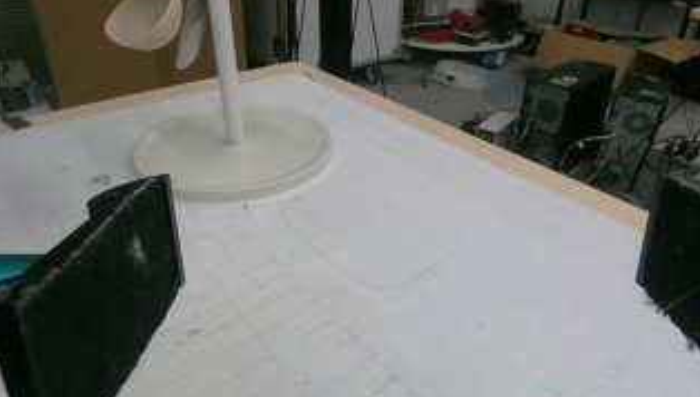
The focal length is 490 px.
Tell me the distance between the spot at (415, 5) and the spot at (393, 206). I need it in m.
About 2.9 m, straight-line.
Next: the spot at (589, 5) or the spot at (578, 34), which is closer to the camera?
Pretty sure it's the spot at (578, 34).
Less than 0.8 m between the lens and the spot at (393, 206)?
Yep
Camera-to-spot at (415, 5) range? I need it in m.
I'd say 3.0 m.
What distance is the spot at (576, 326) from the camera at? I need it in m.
About 0.3 m.
